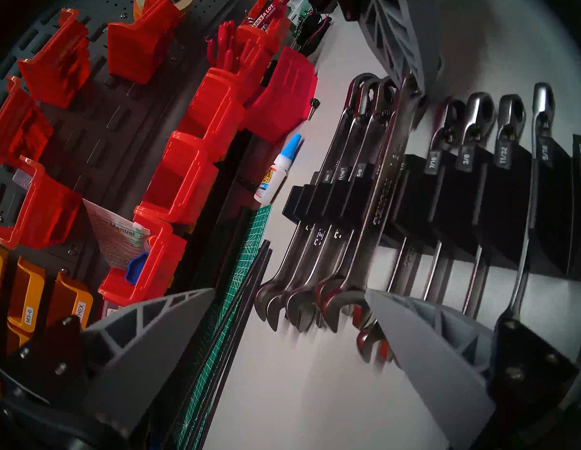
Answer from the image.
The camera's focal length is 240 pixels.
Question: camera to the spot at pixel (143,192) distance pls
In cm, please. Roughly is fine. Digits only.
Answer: 41

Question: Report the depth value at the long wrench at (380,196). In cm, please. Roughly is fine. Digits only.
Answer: 13

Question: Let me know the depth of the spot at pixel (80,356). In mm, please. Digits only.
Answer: 46

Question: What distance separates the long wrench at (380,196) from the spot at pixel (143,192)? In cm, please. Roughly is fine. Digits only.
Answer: 43

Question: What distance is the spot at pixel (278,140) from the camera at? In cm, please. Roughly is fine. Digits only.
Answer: 40

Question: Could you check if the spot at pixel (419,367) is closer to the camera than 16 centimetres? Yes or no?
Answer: Yes.

